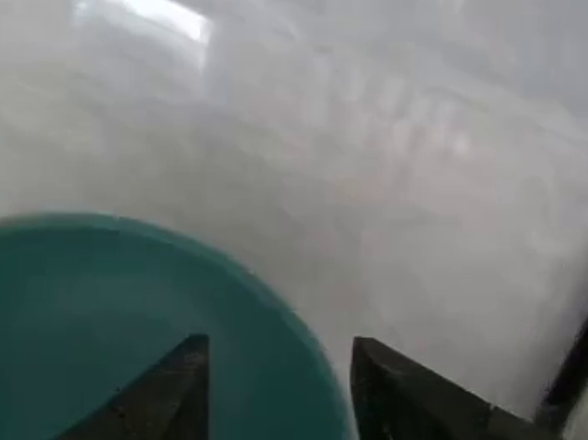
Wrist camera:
Prompt: In the eye-in-hand camera, how far vertically is the dark teal bowl at (x=27, y=365) from the gripper's approach line?
Response: Moving 3.8 cm down aligns it.

Prompt: How much does the wrist need to advance for the fingertips to be even with the dark teal bowl at (x=27, y=365)?
Response: 6.0 cm forward.

Prompt: State the lateral offset of the dark teal bowl at (x=27, y=365) with respect to the gripper tips.
Response: Just about 7.8 cm left.

